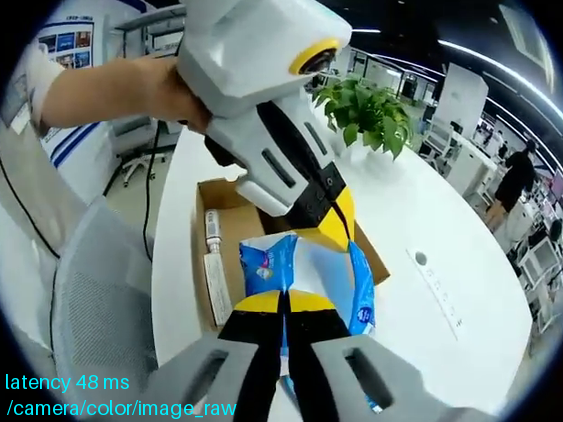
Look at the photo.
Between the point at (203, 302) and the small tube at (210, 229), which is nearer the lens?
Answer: point at (203, 302)
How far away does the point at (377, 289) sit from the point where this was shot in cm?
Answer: 33.2
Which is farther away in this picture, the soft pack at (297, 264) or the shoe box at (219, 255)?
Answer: shoe box
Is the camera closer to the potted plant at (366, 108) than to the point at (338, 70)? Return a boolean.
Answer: True
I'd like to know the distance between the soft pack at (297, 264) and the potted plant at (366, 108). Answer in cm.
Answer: 56.1
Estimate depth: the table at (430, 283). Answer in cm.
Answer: 33.5
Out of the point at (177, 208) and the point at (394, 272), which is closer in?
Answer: point at (394, 272)
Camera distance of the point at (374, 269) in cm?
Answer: 33.3
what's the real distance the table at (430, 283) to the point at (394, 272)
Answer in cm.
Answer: 11.3
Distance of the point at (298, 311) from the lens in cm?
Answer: 8.2
